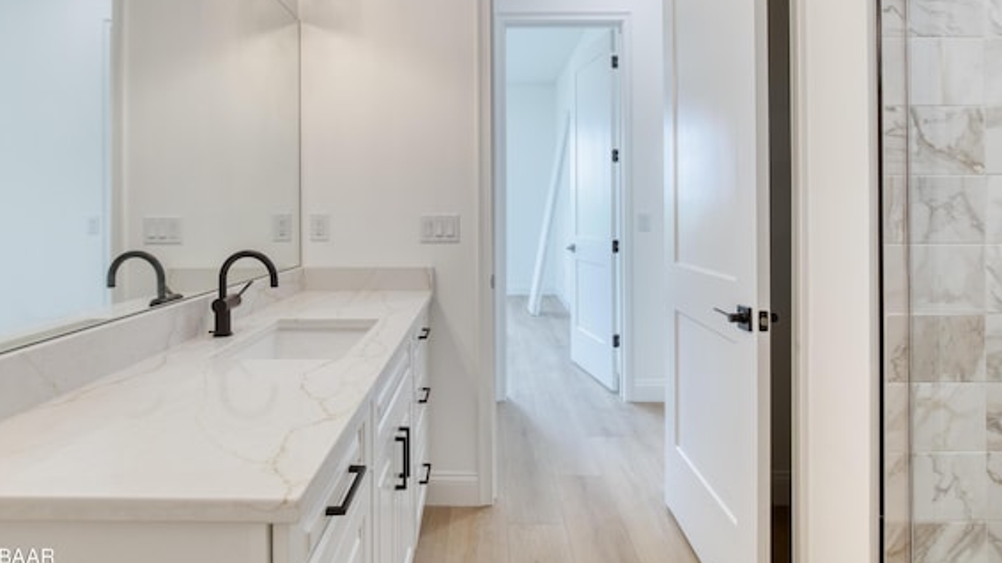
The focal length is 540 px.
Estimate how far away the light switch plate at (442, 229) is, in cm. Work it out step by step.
Edge pixels: (420, 229), (460, 229)
Actual size ≈ 16.6 cm
Apparent size = 460 - 420 = 40 px
Depth = focal length * actual size / apparent size = 540 * 16.6 / 40 = 224.1 cm
